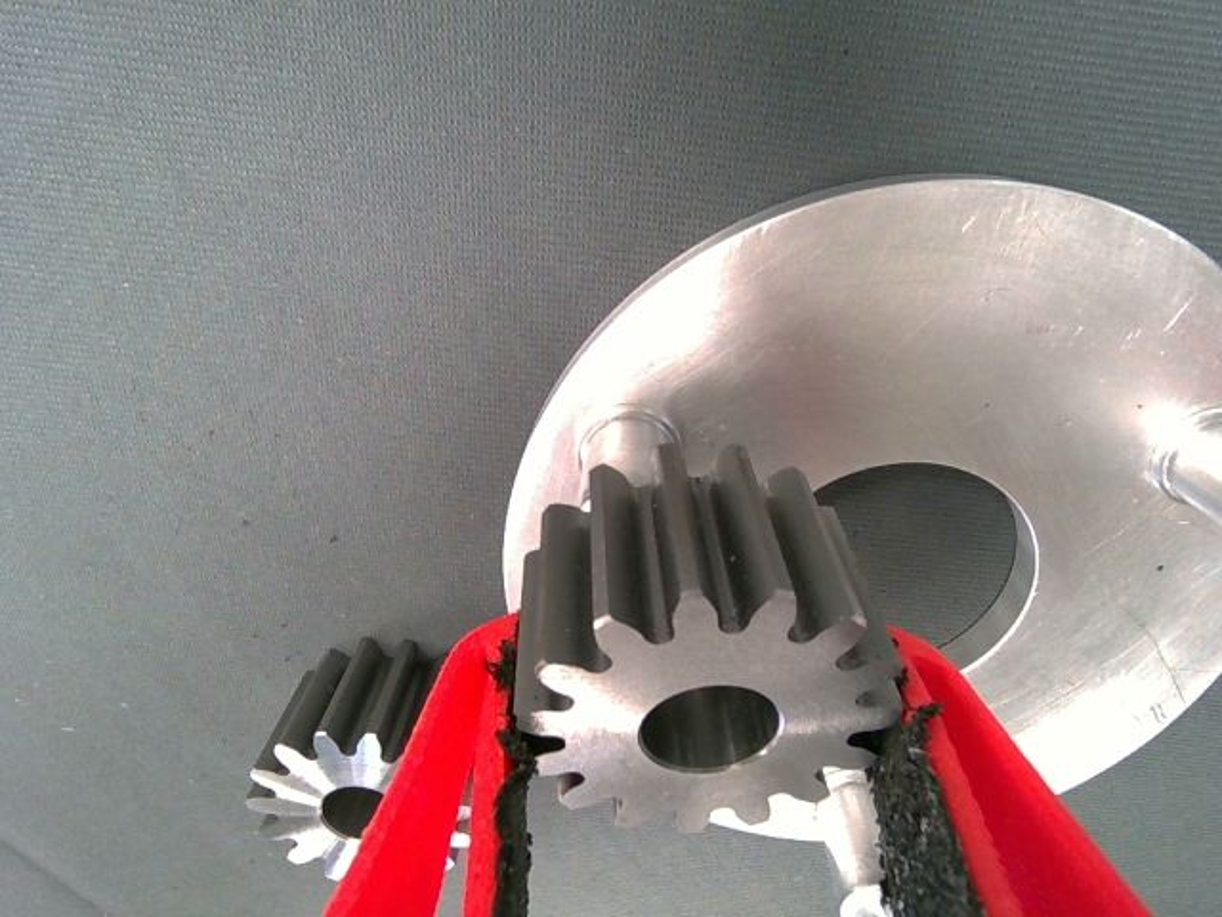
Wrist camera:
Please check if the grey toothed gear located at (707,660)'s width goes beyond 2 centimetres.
Yes.
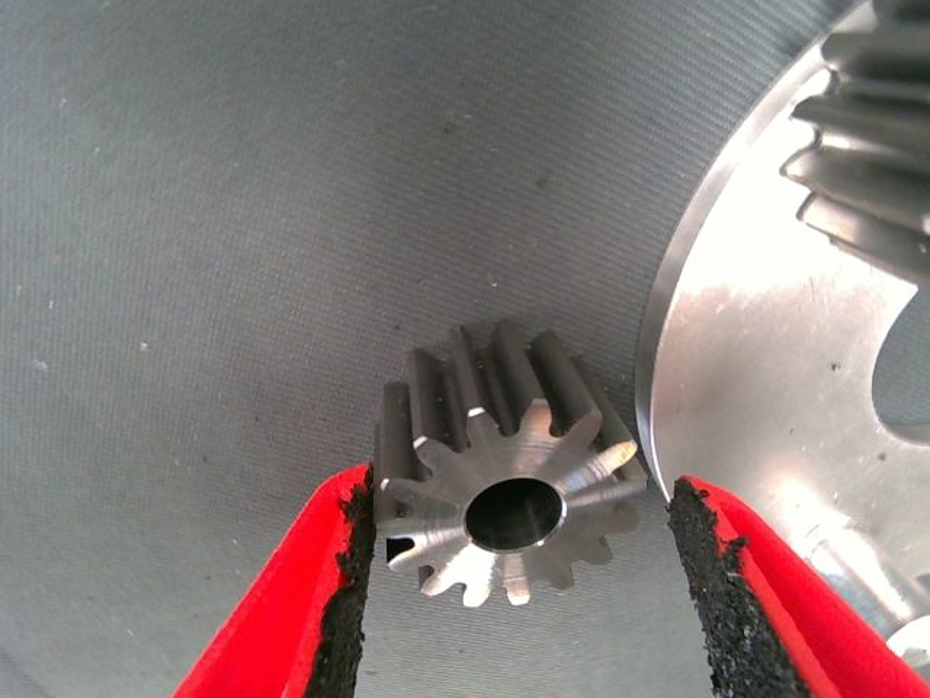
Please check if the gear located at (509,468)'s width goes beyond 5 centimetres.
No.
